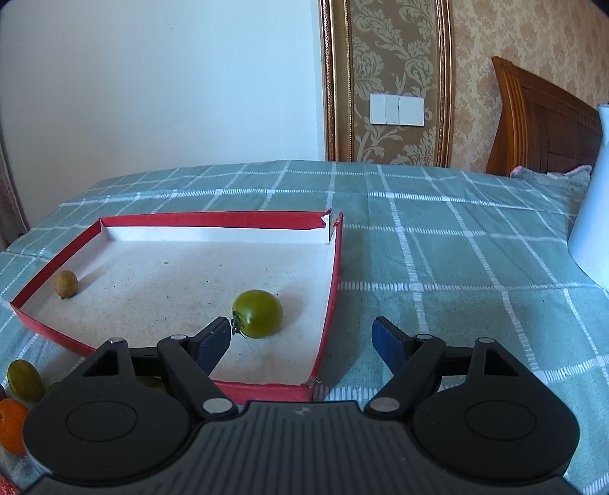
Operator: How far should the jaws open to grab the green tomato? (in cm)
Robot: 3.5
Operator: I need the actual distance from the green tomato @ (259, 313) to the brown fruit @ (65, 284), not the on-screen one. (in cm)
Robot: 22.7
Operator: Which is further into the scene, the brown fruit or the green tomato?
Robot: brown fruit
